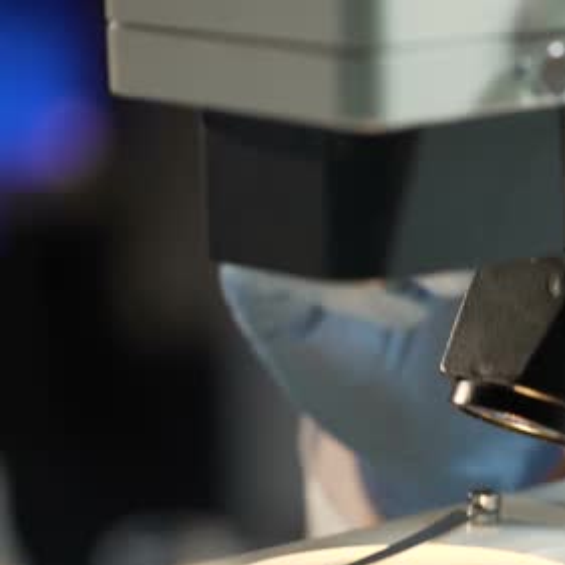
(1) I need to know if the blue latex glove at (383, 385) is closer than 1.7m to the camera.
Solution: yes
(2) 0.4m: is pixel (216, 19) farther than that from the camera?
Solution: yes
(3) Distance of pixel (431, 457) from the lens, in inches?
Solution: 34.0in
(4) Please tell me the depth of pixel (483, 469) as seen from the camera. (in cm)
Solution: 85.5cm
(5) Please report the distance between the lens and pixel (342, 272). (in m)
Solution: 0.547m
